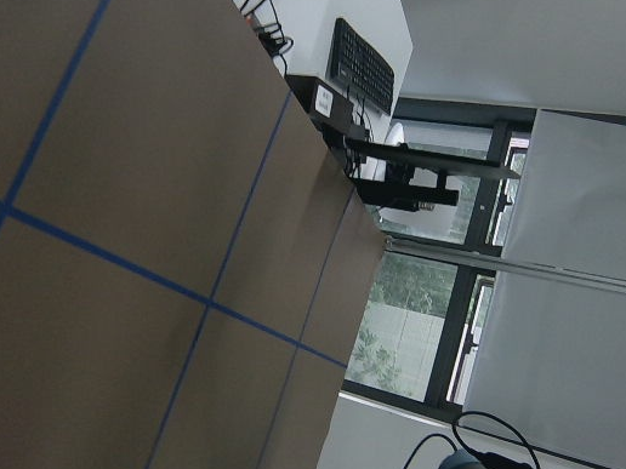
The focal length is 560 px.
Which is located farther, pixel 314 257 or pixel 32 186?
pixel 314 257

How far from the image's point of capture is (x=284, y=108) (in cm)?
90.7

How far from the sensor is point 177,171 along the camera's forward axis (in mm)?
722

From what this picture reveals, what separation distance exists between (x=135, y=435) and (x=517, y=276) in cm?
160.2

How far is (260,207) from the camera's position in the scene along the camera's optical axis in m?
0.895

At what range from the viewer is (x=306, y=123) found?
97.6cm

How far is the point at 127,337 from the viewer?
0.698m

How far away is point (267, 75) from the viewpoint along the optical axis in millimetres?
852

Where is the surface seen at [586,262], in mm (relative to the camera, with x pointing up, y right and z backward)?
(-99, 969, -1974)

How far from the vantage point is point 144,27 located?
63.4cm

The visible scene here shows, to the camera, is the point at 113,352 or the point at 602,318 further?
the point at 602,318

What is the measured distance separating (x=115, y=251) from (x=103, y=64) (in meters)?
0.207

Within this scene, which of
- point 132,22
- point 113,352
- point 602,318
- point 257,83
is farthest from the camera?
point 602,318

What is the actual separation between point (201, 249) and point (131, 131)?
0.210 metres

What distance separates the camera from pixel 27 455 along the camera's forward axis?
0.593 metres

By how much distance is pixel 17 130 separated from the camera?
1.709 feet

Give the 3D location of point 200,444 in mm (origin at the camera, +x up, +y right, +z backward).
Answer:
(-321, -171, -858)

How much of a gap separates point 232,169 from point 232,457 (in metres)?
0.484

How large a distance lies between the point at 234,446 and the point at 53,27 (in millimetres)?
689

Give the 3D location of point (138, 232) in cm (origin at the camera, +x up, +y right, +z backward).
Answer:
(0.3, -21.0, -68.4)

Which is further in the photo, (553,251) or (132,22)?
(553,251)

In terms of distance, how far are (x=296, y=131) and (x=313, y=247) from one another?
236mm

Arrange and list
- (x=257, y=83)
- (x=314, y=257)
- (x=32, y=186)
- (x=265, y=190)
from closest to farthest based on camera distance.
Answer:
(x=32, y=186) → (x=257, y=83) → (x=265, y=190) → (x=314, y=257)
